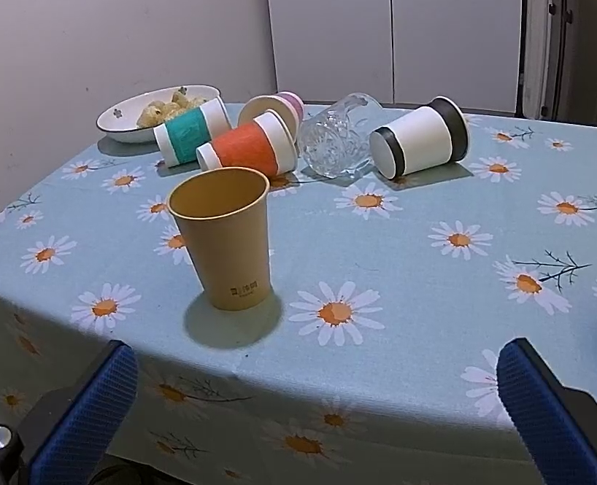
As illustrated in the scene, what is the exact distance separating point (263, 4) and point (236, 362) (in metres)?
1.74

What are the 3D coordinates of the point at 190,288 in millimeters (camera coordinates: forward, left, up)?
(353, 87, -37)

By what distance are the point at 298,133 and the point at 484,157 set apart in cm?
22.0

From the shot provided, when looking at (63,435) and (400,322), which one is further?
(400,322)

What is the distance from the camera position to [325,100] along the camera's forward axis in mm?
1824

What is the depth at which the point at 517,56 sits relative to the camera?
1.44 metres

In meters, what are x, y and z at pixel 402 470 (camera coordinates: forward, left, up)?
(0.275, -0.070, -0.159)

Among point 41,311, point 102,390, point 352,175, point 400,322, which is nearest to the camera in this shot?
point 102,390

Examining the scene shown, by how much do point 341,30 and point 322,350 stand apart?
5.314 feet

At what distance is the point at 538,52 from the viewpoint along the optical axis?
4.205 ft

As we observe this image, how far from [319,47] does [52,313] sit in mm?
1628

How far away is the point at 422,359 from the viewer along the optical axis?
0.27 meters

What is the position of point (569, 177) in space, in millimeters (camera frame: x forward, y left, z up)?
(434, -304, 71)

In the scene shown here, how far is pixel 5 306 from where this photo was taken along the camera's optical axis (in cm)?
36.0

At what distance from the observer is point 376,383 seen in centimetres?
26.1

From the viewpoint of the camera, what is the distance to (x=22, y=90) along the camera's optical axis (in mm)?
751

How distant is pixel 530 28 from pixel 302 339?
157.8cm

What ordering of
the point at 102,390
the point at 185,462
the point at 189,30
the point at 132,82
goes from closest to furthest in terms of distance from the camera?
1. the point at 102,390
2. the point at 185,462
3. the point at 132,82
4. the point at 189,30

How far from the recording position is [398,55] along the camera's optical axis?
160.7 centimetres

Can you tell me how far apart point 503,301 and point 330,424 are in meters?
0.15

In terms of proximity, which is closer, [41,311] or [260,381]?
[260,381]

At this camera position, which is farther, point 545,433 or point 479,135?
point 479,135

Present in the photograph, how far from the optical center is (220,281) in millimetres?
308
